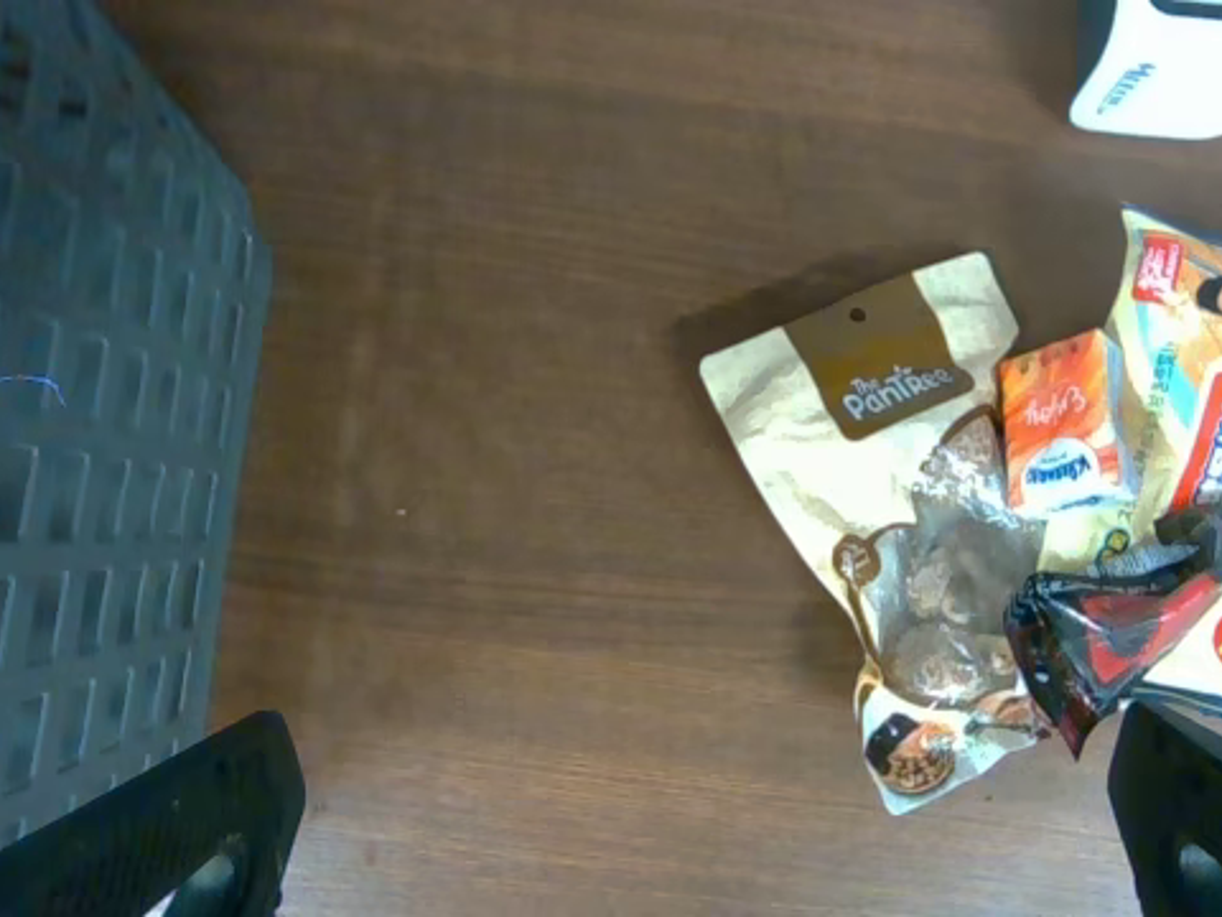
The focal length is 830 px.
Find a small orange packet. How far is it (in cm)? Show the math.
Position in the image: (1070, 462)
Opposite edges: (1055, 344), (1074, 506)
Size in pixels = √((1074 - 1055)² + (506 - 344)²) = 163 px
Physical size ≈ 7.3 cm
Distance = focal length × physical size / size in pixels = 830 × 7.3 / 163 = 37.2 cm
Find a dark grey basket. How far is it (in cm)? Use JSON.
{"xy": [80, 250], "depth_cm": 25.1}
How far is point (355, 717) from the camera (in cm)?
38.3
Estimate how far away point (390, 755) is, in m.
0.382
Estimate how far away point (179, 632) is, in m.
0.342
